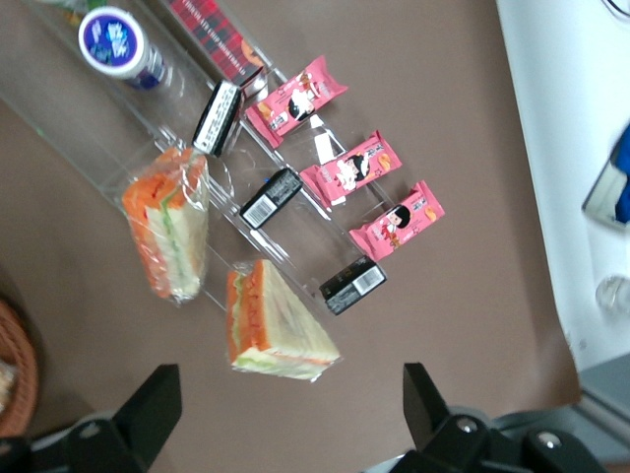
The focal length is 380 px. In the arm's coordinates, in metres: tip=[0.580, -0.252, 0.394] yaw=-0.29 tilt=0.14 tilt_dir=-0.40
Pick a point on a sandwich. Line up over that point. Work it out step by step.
Sandwich: pixel (275, 327)
Spot straight below the gripper: (274, 235)
Error right in the image: about -0.006 m
Error up in the image: about -0.046 m
Image right, in the arm's axes = (cos(yaw), sin(yaw)) = (cos(-0.29), sin(-0.29)) = (0.958, -0.286)
Image up, in the arm's axes = (-sin(yaw), cos(yaw)) = (0.286, 0.958)
Move = error right * image right + error up * image up = -0.006 * (0.958, -0.286) + (-0.046) * (0.286, 0.958) = (-0.019, -0.042) m
Goal = tip + move = (0.580, -0.252) + (-0.019, -0.042) = (0.561, -0.294) m
Distance to move = sqrt((-0.019)^2 + (-0.042)^2) = 0.046 m
Lined up to begin with (within 0.02 m)? 0.046 >= 0.02, so no
